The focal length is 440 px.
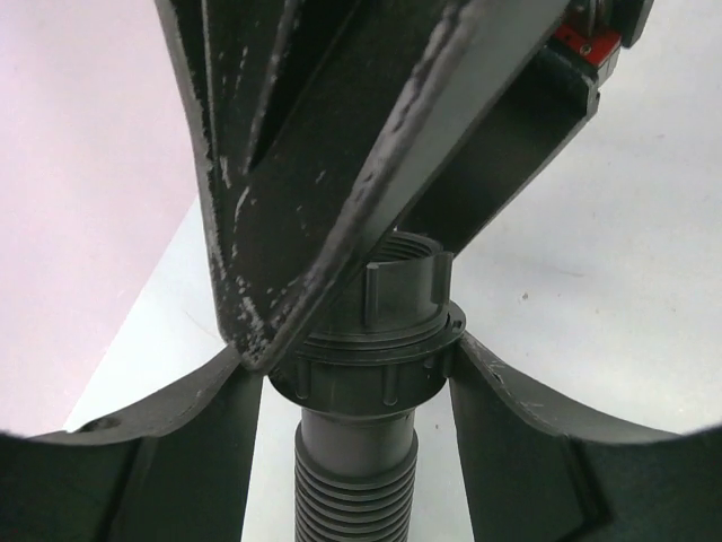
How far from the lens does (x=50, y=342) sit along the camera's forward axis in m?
0.507

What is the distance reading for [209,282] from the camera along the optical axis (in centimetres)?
49.2

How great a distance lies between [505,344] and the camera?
0.303 m

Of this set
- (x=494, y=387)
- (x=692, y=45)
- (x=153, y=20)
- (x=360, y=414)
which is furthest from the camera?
(x=153, y=20)

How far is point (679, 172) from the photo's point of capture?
288mm

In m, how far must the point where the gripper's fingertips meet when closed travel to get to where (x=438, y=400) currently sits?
0.186

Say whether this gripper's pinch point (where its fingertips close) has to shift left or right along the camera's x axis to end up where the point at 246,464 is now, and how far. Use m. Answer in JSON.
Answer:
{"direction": "left", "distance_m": 0.030}

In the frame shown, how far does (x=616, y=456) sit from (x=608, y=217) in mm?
292

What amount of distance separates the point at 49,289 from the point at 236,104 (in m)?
0.534

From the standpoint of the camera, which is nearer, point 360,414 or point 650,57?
point 360,414

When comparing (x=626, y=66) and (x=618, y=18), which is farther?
(x=626, y=66)

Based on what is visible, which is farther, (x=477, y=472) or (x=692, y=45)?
(x=692, y=45)

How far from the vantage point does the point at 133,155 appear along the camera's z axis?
511 millimetres

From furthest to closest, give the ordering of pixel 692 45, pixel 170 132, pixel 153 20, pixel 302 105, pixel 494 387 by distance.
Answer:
pixel 170 132, pixel 153 20, pixel 692 45, pixel 494 387, pixel 302 105

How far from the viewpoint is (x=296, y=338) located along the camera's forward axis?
0.273 ft

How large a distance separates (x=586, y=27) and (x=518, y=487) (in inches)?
4.03

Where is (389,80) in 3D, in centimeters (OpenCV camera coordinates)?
(0.3, -2.7, 6.1)

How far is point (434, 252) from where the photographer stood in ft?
0.437

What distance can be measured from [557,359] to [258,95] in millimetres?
269

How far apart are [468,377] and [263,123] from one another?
3.16 inches

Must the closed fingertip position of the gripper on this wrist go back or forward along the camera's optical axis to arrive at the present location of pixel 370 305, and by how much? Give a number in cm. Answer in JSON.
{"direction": "back", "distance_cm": 2.8}

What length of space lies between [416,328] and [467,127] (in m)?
0.076

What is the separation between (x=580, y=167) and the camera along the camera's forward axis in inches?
12.72

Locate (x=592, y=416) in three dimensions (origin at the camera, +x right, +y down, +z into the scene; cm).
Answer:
(4.0, 2.5, 7.7)

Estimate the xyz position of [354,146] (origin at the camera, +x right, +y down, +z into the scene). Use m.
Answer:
(-0.002, -0.019, 0.066)

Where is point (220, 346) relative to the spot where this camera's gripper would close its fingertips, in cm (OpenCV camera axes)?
(-14.4, 5.5, 29.6)

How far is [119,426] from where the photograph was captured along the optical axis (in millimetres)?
71
